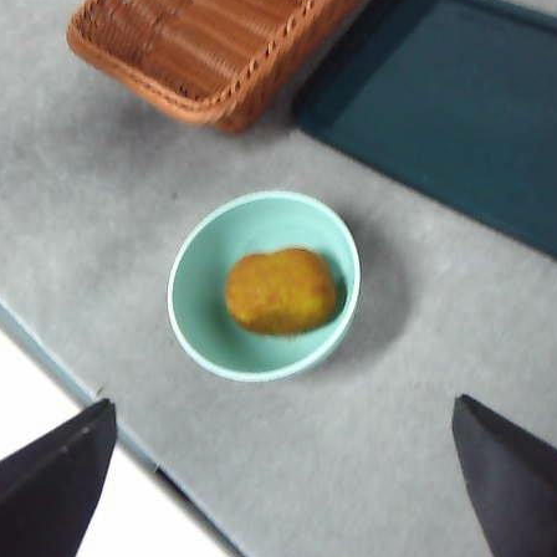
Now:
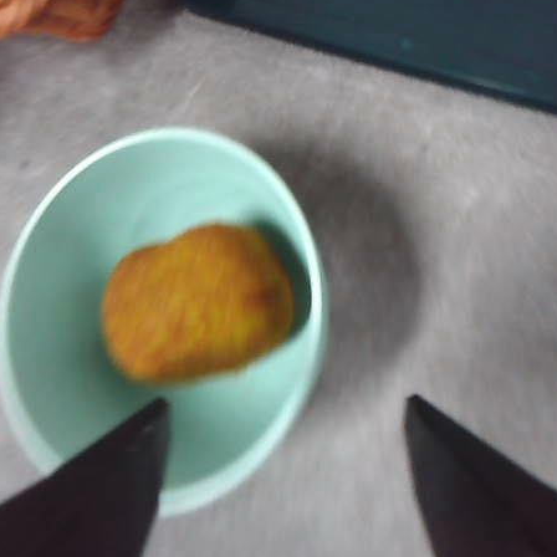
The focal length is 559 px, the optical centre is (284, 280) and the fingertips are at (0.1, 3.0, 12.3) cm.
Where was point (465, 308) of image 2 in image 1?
[431, 325]
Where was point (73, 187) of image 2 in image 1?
[228, 213]
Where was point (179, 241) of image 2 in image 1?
[281, 252]
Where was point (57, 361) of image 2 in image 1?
[192, 306]
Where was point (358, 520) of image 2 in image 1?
[347, 430]
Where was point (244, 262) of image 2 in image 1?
[315, 270]
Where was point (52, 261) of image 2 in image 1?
[202, 251]
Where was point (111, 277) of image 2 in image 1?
[233, 266]
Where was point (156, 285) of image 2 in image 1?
[263, 272]
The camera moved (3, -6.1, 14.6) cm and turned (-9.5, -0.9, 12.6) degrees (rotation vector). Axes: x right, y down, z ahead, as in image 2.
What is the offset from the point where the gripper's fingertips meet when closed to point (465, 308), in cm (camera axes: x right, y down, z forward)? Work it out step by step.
In image 1: (431, 325)
Lens distortion: small
With the camera's turn undone = (431, 325) rotated by (9.5, 0.9, -12.6) degrees = (437, 198)
Parallax in y = 198 - 308 = -110 px
Pixels from centre = 198 - 280 = -82 px
Depth = (focal length · move down - pixels from centre · move ahead) / parallax = (559 · (-6.1) - (-82) · 14.6) / (-110) = (-3409.9 - (-1197.2)) / (-110) = -2212.7 / (-110) = 20.1 cm
Right of the camera = (x - centre x) · depth / focal length = (465 - 284) · 20.1 / 559 = 6.5 cm
Down from the camera = (y - centre y) · depth / focal length = (308 - 280) · 20.1 / 559 = 1.0 cm
Offset = (right, down, depth) - fingertips = (6.5, 1.0, 20.1) - (0.1, 3.0, 12.3) = (6.4, -2.0, 7.8) cm
Between the fingers? no
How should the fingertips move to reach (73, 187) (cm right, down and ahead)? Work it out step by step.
In image 1: (228, 213)
Lens distortion: small
With the camera's turn undone = (228, 213) rotated by (9.5, 0.9, -12.6) degrees = (211, 131)
Parallax in x = 211 - 73 = 138 px
Pixels from centre = 211 - 284 = -73 px
Depth = (focal length · move right - pixels from centre · move ahead) / parallax = (559 · 3 - (-73) · 14.6) / 138 = (1677 - (-1065.8)) / 138 = 2742.8 / 138 = 19.9 cm
Right of the camera = (x - centre x) · depth / focal length = (73 - 284) · 19.9 / 559 = -7.5 cm
Down from the camera = (y - centre y) · depth / focal length = (187 - 280) · 19.9 / 559 = -3.3 cm
Offset = (right, down, depth) - fingertips = (-7.5, -3.3, 19.9) - (0.1, 3.0, 12.3) = (-7.6, -6.3, 7.6) cm
Between the fingers? no
